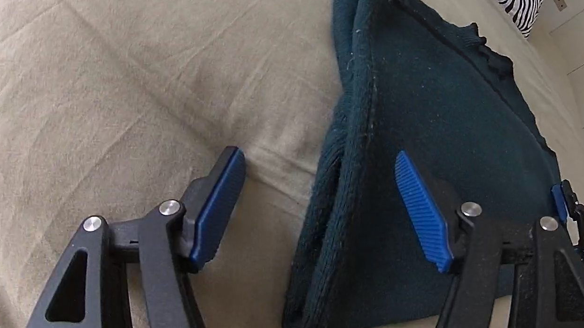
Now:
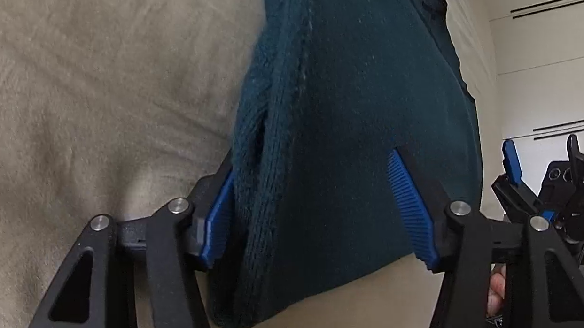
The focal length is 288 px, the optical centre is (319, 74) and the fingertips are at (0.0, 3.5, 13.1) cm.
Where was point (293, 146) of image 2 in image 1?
[364, 177]
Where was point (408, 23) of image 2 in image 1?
[472, 85]
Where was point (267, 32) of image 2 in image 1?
[343, 96]
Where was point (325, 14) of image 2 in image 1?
[389, 81]
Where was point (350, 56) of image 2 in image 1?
[417, 116]
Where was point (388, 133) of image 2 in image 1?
[458, 181]
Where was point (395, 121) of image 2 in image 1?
[465, 171]
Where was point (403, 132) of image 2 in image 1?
[474, 180]
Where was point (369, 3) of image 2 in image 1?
[431, 71]
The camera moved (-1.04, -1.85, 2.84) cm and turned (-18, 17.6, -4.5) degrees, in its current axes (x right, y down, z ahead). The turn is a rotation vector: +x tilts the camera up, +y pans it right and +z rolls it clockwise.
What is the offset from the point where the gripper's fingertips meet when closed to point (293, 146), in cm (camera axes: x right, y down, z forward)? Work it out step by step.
In image 1: (364, 177)
Lens distortion: too large to triangulate
Depth ≈ 11.4 cm
Right of the camera = (x - centre x) × depth / focal length = (293 - 319) × 11.4 / 288 = -1.0 cm
Down from the camera = (y - centre y) × depth / focal length = (146 - 74) × 11.4 / 288 = 2.9 cm
From the fingertips = (right, down, depth) - fingertips = (-1.0, 2.9, 11.4) - (0.0, 3.5, 13.1) = (-1.0, -0.6, -1.7) cm
Between the fingers? yes
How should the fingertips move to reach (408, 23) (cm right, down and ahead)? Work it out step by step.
In image 1: (472, 85)
Lens distortion: too large to triangulate
Depth ≈ 23.3 cm
Right of the camera ≈ 7.5 cm
Down from the camera ≈ -4.3 cm
From the fingertips = (right, down, depth) - fingertips = (7.5, -4.3, 23.3) - (0.0, 3.5, 13.1) = (7.5, -7.8, 10.2) cm
Between the fingers? no
